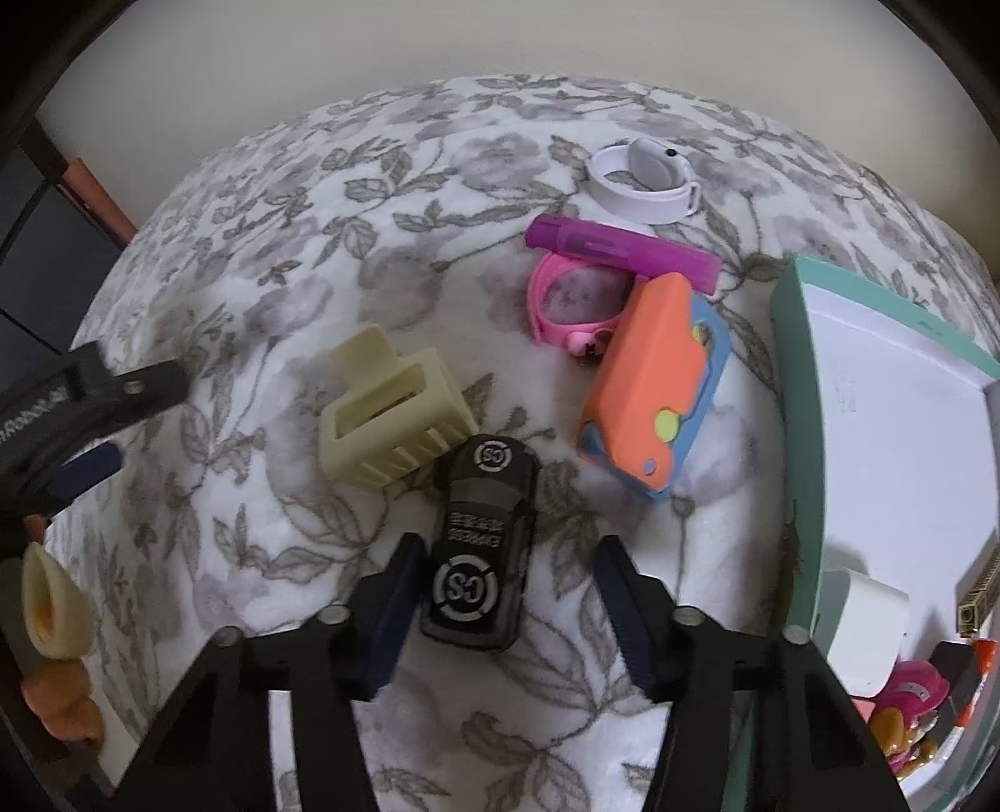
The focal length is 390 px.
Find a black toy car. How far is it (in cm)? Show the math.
Position in the image: (485, 536)
Edge pixels: (433, 537), (532, 547)
Size in pixels = √((532 − 433)² + (547 − 537)²) = 100 px
True size ≈ 3.1 cm
Distance = focal length × true size ÷ size in pixels = 390 × 3.1 ÷ 100 = 12.1 cm
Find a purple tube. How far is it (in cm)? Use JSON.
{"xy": [618, 250], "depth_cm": 13.2}
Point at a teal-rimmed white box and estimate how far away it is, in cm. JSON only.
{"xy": [806, 399], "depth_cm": 10.6}
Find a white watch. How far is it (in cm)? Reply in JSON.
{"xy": [644, 177], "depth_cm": 17.2}
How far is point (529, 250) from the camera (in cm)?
16.9
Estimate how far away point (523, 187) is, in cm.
18.7
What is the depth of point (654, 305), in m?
0.11
